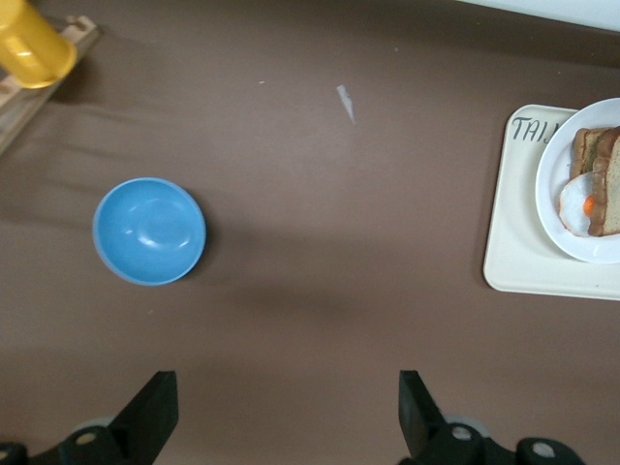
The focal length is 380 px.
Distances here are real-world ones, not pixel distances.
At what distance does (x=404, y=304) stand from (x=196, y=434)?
0.37 m

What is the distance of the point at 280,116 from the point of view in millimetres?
506

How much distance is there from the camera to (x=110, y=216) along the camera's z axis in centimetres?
47.4

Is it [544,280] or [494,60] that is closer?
[494,60]

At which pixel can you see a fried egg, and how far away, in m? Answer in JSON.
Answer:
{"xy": [578, 204], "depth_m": 0.510}

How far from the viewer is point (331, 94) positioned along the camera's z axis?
1.659ft

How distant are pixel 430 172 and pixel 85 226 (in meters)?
0.48

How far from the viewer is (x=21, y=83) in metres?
0.43

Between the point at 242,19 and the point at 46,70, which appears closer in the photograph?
the point at 46,70

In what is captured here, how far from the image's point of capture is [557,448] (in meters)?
0.09

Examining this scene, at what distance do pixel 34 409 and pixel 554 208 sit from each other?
2.639 feet

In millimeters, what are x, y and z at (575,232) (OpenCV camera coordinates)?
(375, -5, 531)

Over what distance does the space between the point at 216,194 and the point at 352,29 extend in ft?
0.94

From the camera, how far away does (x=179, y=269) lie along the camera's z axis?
0.49m

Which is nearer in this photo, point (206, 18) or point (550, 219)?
point (206, 18)

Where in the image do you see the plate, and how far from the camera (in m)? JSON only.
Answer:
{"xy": [554, 184], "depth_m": 0.528}

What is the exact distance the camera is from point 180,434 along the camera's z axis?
0.56 metres

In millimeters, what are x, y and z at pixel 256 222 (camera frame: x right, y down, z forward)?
(-79, -20, 523)

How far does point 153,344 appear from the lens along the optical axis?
0.54 meters
